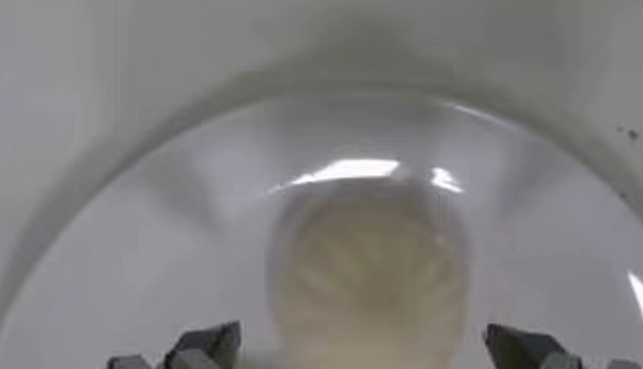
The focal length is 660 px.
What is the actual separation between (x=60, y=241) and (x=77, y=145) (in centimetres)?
4.8

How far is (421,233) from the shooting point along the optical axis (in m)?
0.292

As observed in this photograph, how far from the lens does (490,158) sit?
11.27 inches

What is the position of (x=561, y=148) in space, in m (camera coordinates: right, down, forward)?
(0.107, -0.016, 0.291)

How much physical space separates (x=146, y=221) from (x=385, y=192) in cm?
10.2

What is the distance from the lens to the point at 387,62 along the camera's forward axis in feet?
0.984

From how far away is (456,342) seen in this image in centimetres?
29.5

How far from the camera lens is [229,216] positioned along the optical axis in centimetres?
27.8

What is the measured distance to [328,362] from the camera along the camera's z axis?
0.289m

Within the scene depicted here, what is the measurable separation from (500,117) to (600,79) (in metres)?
0.063

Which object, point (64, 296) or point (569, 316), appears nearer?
point (64, 296)

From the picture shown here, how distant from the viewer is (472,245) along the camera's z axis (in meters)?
0.293

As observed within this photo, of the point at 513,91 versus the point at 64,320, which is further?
the point at 513,91

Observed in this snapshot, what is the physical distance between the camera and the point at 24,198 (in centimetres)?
28.4

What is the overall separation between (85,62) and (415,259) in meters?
0.169

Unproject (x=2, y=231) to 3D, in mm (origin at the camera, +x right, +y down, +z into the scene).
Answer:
(-137, 20, 282)

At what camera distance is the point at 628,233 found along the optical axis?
29.4 cm

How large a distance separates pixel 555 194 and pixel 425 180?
5.9cm

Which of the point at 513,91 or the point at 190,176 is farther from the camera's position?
the point at 513,91

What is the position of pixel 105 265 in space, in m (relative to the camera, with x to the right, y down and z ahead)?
(-0.088, 0.033, 0.267)

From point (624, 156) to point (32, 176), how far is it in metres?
0.271
